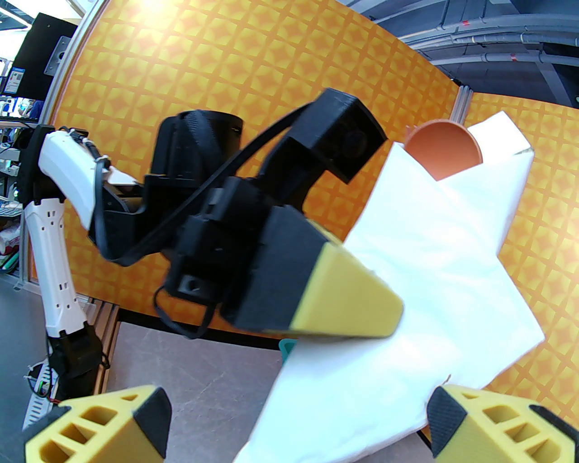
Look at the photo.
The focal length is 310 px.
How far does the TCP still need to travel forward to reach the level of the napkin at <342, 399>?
0.9 cm.
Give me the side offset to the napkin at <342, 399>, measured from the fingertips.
Right 1.6 cm.
